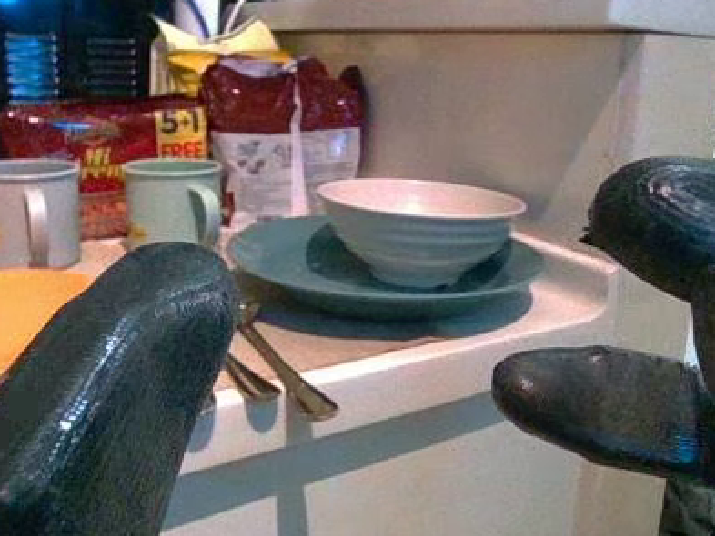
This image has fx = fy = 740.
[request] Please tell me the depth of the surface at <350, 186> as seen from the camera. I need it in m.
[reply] 0.625 m or so.
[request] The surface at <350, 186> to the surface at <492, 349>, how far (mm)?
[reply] Estimated: 209 mm.
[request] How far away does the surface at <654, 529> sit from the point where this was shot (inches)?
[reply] The depth is 26.0 in.
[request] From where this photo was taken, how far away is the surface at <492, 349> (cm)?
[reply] Depth: 48.4 cm.
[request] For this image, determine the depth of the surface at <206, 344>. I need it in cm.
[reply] It's roughly 9.5 cm from the lens.
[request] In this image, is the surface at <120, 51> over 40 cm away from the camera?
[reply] Yes.
